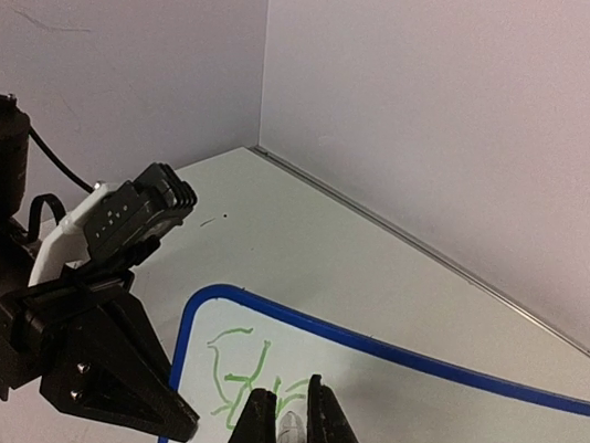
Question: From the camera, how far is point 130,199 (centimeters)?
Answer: 15.2 cm.

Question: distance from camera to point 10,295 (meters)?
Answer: 0.142 m.

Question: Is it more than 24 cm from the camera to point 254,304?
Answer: No.

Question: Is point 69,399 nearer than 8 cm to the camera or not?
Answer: No.

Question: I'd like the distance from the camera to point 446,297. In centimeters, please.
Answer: 45.2 cm.

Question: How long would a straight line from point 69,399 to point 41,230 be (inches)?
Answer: 15.4 in.

